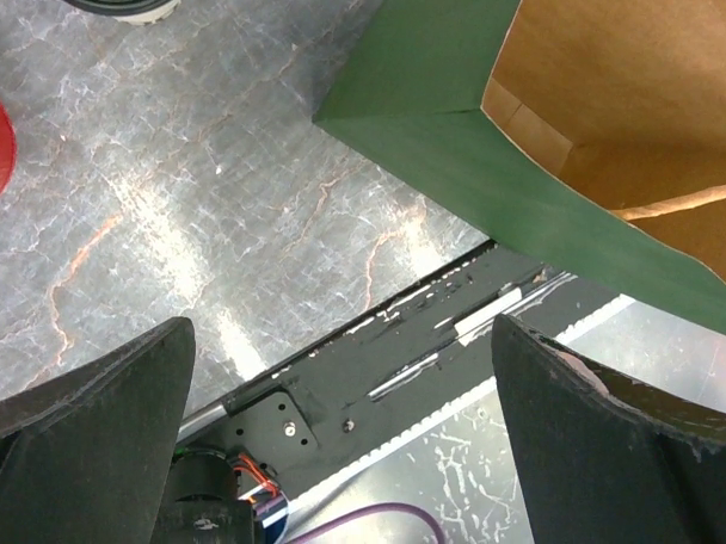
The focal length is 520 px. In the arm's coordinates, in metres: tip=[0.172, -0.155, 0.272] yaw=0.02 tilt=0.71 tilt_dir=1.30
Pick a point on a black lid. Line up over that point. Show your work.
Black lid: pixel (112, 0)
Going straight down, the gripper lands at: (263, 215)
Error right in the picture ≈ -0.078 m
Error up in the picture ≈ 0.122 m
Picture right, in the arm's axes = (cos(yaw), sin(yaw)) = (cos(0.02), sin(0.02)) = (1.000, 0.020)
Picture up, in the arm's axes = (-sin(yaw), cos(yaw)) = (-0.020, 1.000)
Move = error right × picture right + error up × picture up = -0.078 × (1.000, 0.020) + 0.122 × (-0.020, 1.000) = (-0.080, 0.120) m
New position = tip + move = (0.172, -0.155) + (-0.080, 0.120) = (0.092, -0.035) m
Distance to move = √((-0.080)² + 0.120²) = 0.144 m
Lined up before the move (within 0.02 m)? 0.144 ≥ 0.02, so no
